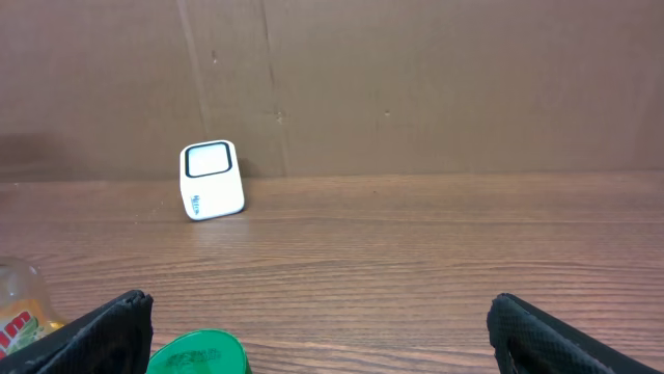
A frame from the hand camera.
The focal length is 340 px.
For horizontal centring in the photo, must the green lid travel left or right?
right
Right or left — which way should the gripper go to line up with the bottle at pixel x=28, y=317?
left
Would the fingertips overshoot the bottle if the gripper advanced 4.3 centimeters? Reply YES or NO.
NO
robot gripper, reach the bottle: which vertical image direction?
down
